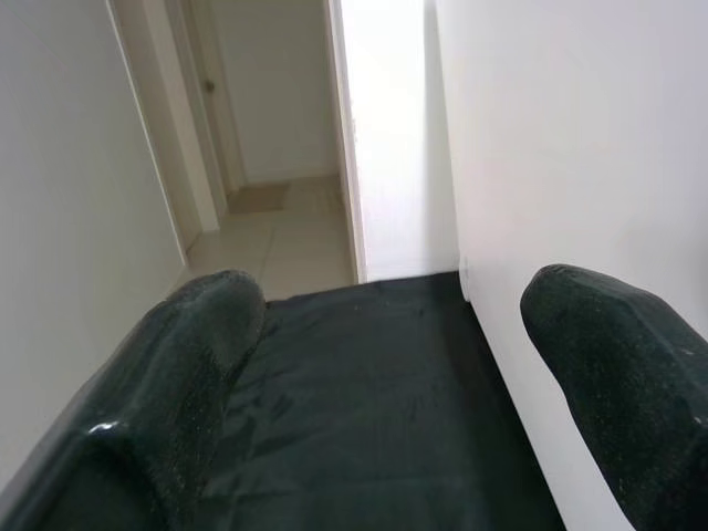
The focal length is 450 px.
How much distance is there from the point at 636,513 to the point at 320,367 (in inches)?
14.90

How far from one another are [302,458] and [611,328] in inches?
12.24

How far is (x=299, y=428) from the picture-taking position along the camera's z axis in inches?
14.35

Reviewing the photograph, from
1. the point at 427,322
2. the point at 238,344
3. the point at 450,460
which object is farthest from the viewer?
the point at 427,322

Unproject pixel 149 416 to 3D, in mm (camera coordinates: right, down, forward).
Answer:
(-28, 20, 59)

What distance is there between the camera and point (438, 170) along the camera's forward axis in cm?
53.6

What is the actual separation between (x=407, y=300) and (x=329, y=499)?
0.269 m

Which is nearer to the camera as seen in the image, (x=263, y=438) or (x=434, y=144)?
(x=263, y=438)

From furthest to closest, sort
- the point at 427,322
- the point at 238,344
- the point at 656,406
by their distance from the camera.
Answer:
the point at 427,322 → the point at 238,344 → the point at 656,406

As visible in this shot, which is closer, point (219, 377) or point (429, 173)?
point (219, 377)

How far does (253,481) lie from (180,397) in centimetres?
29.9

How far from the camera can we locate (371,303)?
0.528 meters

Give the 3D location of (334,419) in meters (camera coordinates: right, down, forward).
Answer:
(-0.020, 0.129, 0.368)

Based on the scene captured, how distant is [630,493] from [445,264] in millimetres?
509

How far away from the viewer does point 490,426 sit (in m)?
0.350

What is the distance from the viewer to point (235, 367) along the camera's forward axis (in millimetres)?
82

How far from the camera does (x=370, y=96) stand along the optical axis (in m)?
0.528

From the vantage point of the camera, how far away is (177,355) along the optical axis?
0.066 m

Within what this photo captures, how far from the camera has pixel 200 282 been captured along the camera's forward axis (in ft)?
0.275

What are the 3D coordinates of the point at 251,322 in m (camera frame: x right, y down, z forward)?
(-0.022, 0.013, 0.093)

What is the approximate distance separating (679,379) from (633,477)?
17 mm

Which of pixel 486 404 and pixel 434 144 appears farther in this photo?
pixel 434 144

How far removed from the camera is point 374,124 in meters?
0.536
